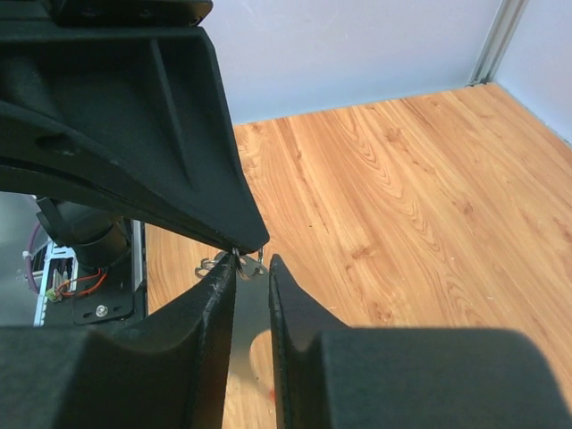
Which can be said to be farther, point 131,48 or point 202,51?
point 202,51

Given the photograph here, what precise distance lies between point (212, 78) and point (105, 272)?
0.425m

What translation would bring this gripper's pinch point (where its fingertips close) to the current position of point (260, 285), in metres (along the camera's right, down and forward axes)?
(-0.019, 0.071, 0.335)

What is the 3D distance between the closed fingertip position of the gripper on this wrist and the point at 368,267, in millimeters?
379

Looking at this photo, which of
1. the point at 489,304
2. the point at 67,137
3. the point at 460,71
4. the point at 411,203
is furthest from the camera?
the point at 460,71

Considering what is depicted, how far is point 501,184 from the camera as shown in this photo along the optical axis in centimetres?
60.8

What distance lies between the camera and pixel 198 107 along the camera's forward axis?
0.448 ft

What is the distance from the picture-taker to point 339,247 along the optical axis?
1.724 feet

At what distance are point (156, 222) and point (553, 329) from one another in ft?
1.637

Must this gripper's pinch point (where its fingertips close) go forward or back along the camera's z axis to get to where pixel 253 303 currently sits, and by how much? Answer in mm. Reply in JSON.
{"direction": "forward", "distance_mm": 319}

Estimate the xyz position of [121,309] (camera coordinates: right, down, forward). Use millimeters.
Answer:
(-199, 115, 454)

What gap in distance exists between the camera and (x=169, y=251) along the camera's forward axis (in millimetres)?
517

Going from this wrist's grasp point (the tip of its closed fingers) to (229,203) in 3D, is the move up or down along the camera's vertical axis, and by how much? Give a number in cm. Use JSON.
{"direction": "up", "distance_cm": 2.3}

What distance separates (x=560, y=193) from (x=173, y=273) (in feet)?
1.903

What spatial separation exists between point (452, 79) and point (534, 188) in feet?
1.128

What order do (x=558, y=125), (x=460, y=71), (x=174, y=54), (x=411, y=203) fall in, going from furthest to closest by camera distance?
(x=460, y=71) > (x=558, y=125) > (x=411, y=203) > (x=174, y=54)

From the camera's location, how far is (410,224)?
1.812 ft

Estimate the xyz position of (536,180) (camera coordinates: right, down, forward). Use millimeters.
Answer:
(389, -52, 612)

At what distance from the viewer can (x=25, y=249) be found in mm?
513

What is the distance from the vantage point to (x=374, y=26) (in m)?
0.702

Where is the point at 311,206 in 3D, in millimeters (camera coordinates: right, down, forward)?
(37, -13, 574)

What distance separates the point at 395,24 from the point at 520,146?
308 mm

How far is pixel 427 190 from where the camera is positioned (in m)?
0.596

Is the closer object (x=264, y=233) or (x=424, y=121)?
(x=264, y=233)

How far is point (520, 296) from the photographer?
0.482 meters

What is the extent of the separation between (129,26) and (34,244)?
0.522 metres

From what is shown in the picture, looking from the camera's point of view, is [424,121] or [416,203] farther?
[424,121]
